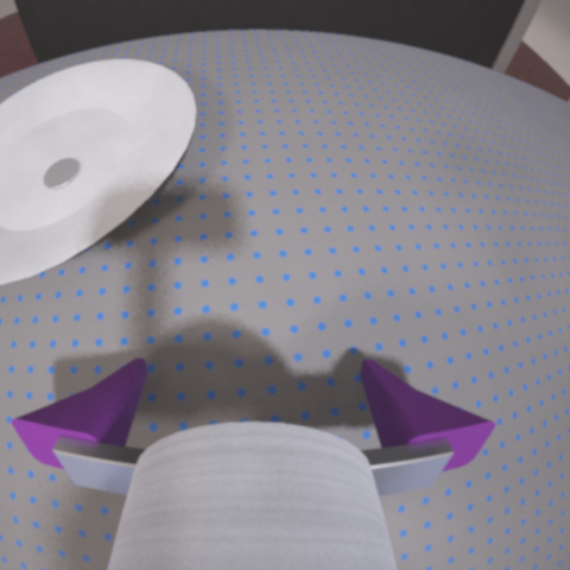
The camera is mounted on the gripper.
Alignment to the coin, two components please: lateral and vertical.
Translate 10.4 cm to the left and 6.5 cm up.
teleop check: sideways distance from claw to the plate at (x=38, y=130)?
Roughly 14.3 cm to the left.
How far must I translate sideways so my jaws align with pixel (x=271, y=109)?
My estimate is 1.0 cm to the right.
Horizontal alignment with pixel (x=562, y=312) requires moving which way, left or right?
Right!
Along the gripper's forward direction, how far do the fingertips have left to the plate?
Approx. 10.7 cm.
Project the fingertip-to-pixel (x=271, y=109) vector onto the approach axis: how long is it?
About 11.9 cm.
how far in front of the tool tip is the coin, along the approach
Around 7.0 cm forward.
